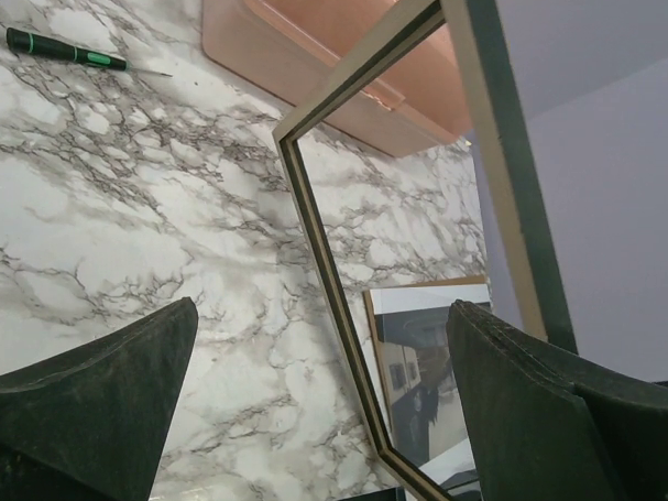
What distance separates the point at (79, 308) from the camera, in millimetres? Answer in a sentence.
The camera is separated from the point at (79, 308) by 356 millimetres.
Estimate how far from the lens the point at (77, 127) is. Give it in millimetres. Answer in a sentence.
The point at (77, 127) has a depth from the camera of 393 millimetres.
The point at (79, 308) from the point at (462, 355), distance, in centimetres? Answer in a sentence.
As the crow flies, the point at (79, 308) to the point at (462, 355) is 33.7 centimetres.
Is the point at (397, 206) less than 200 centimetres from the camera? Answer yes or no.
yes
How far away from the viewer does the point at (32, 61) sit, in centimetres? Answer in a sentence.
Seen from the camera, the point at (32, 61) lies at a depth of 38.0 centimetres.
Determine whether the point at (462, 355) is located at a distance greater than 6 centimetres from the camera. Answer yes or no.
yes
